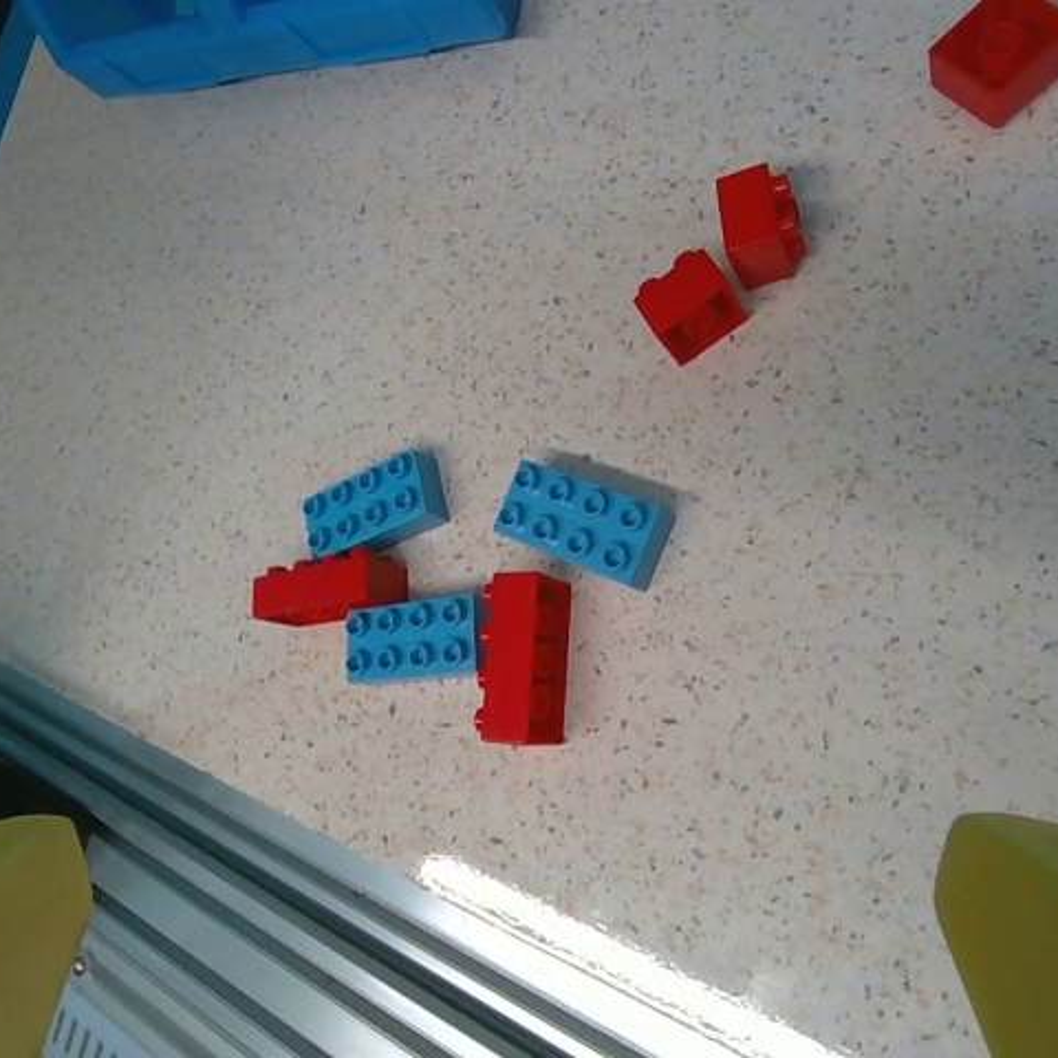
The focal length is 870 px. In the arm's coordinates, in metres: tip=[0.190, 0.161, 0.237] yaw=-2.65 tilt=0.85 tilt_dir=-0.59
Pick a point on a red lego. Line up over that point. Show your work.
Red lego: pixel (525, 638)
Spot straight below the gripper: (836, 796)
Error right in the picture ≈ -0.098 m
Error up in the picture ≈ 0.057 m
Picture right, in the arm's axes = (cos(yaw), sin(yaw)) = (cos(-2.65), sin(-2.65)) = (-0.882, -0.472)
Picture up, in the arm's axes = (-sin(yaw), cos(yaw)) = (0.472, -0.882)
Move = error right · picture right + error up · picture up = -0.098 · (-0.882, -0.472) + 0.057 · (0.472, -0.882) = (0.113, -0.004) m
Target = tip + move = (0.190, 0.161) + (0.113, -0.004) = (0.303, 0.157) m
Length of the move = √(0.113² + (-0.004)²) = 0.113 m
Lined up before the move (within 0.02 m)? 0.113 ≥ 0.02, so no
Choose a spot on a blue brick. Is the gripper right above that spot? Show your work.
Blue brick: pixel (585, 523)
Spot straight below the gripper: (836, 796)
Error right in the picture ≈ -0.077 m
Error up in the picture ≈ 0.100 m
Picture right, in the arm's axes = (cos(yaw), sin(yaw)) = (cos(-2.65), sin(-2.65)) = (-0.882, -0.472)
Picture up, in the arm's axes = (-sin(yaw), cos(yaw)) = (0.472, -0.882)
Move = error right · picture right + error up · picture up = -0.077 · (-0.882, -0.472) + 0.100 · (0.472, -0.882) = (0.115, -0.052) m
Target = tip + move = (0.190, 0.161) + (0.115, -0.052) = (0.305, 0.109) m
Length of the move = √(0.115² + (-0.052)²) = 0.126 m
Lined up (within 0.02 m)? 0.126 ≥ 0.02, so no
